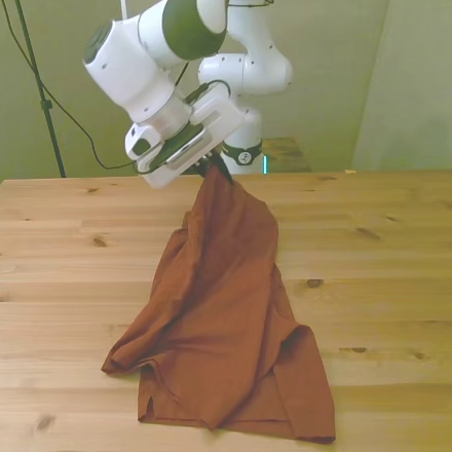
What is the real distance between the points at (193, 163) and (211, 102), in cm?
11.6
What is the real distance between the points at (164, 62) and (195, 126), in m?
0.11
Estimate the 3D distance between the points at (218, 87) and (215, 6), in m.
0.12
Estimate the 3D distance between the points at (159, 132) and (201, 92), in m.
0.09
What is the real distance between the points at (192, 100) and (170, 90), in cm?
5.0
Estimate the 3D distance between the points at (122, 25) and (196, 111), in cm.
16.8
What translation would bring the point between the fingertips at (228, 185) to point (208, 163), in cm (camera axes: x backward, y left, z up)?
3.6, 4.1, 3.7
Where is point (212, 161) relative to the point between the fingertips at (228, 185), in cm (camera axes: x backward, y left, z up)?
4.8, 3.4, 3.9
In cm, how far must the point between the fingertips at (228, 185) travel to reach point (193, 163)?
9.2
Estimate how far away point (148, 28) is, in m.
0.60
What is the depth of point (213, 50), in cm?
58.8
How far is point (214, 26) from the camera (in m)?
0.56
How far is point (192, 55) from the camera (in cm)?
58.7
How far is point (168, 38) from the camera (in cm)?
57.6
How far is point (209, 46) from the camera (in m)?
0.58
